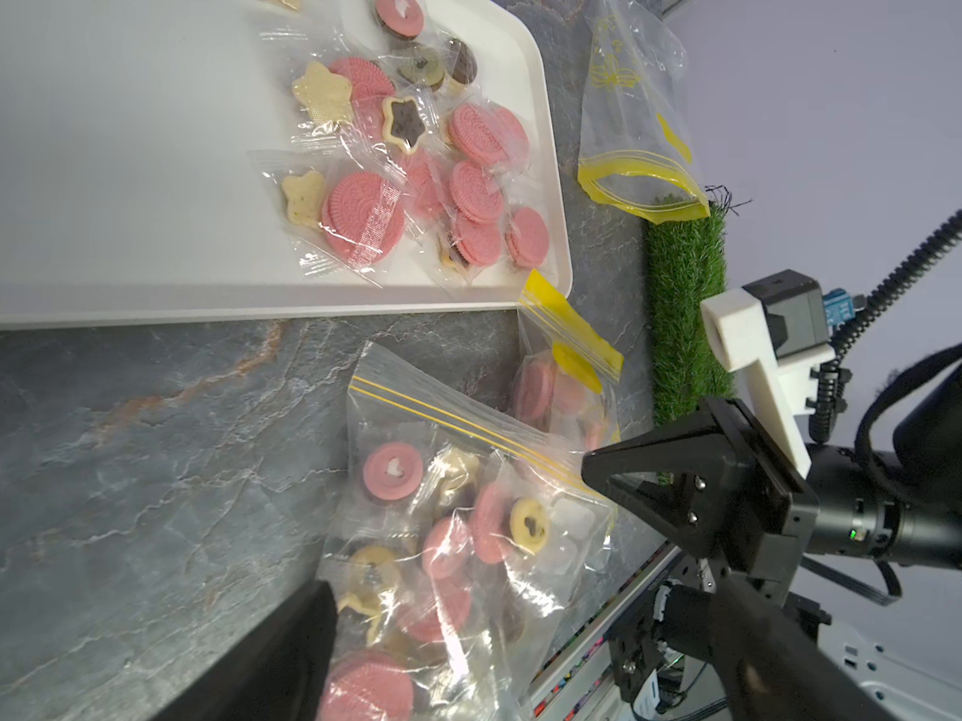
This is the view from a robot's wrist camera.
Question: In the eye-in-hand camera, how far vertically is the white tray at 92,115 from the gripper's approach line? Tell me briefly.
Answer: Moving 9.7 centimeters up aligns it.

Question: Horizontally speaking, is the white tray at 92,115 right of the tool tip?
Answer: No.

Question: How far is it from the fingertips to the ziploc bag at 639,172? Tell me briefly.
Answer: My estimate: 41.1 centimeters.

